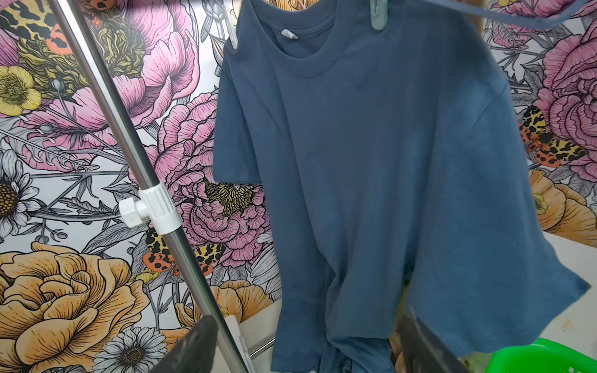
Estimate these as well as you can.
(1) I'm trying to tell which is farther from the camera, point (529, 70) or point (137, 289).
Solution: point (529, 70)
(2) I'm trying to tell which is farther from the camera, point (127, 80) or point (227, 282).
Solution: point (227, 282)
(3) I'm trying to tell which is farther from the camera, point (526, 186) or point (546, 98).
Solution: point (546, 98)
(4) Point (487, 184) — depth? [millimeters] Digits only.
Solution: 193
(5) How far do you reckon point (227, 282) is from point (137, 289)? [millimeters] Digits only.
Solution: 174
